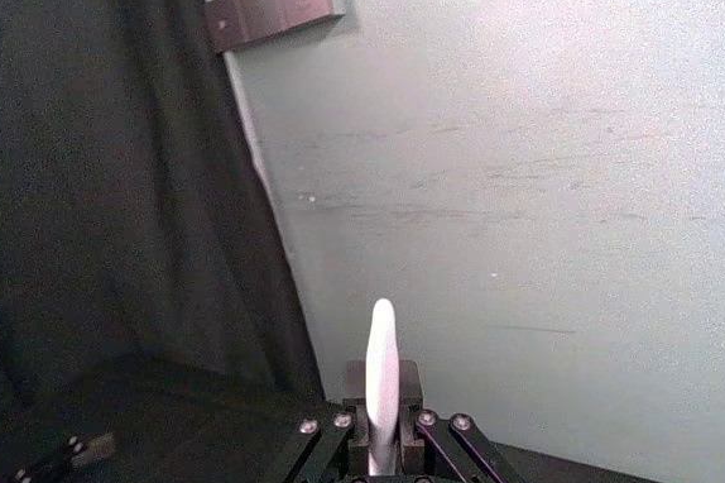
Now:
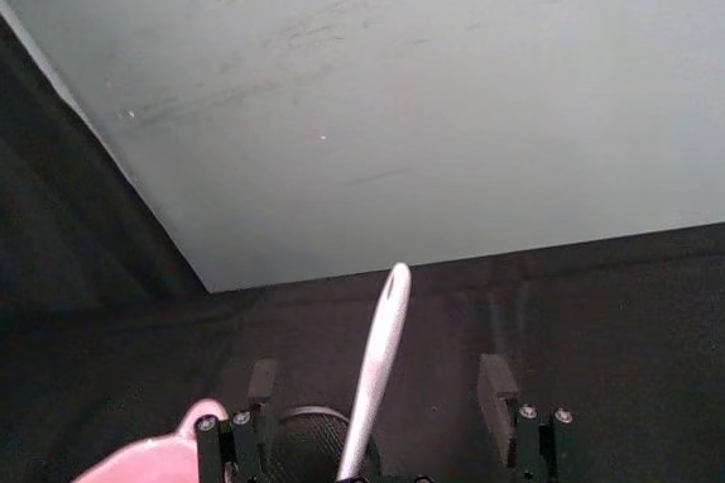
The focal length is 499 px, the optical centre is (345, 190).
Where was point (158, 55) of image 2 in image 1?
[357, 156]
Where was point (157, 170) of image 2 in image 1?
[315, 253]
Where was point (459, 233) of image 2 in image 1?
[613, 415]
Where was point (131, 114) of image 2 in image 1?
[312, 199]
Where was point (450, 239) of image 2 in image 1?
[600, 419]
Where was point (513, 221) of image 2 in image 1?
[684, 426]
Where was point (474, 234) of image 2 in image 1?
[631, 423]
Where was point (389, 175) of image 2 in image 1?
[552, 332]
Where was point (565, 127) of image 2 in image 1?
out of view
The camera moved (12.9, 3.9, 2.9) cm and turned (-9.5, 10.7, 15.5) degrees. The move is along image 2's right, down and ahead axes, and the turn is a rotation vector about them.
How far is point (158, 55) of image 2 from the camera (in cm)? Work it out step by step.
In image 1: (357, 156)
Lens distortion: small
Without the rotation = (357, 156) rotated by (9.5, -10.7, -15.5) degrees = (242, 82)
Parallax in x = 242 - 158 = 84 px
Pixels from centre = 242 - 345 = -103 px
Depth = (focal length * move right - pixels from centre * move ahead) / parallax = (499 * 12.9 - (-103) * 2.9) / 84 = (6437.1 - (-298.7)) / 84 = 6735.8 / 84 = 80.2 cm
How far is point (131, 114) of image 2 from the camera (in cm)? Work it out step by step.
In image 1: (312, 199)
Lens distortion: small
Without the rotation = (312, 199) rotated by (9.5, -10.7, -15.5) degrees = (209, 137)
Parallax in x = 209 - 131 = 78 px
Pixels from centre = 209 - 345 = -136 px
Depth = (focal length * move right - pixels from centre * move ahead) / parallax = (499 * 12.9 - (-136) * 2.9) / 78 = (6437.1 - (-394.4)) / 78 = 6831.5 / 78 = 87.6 cm
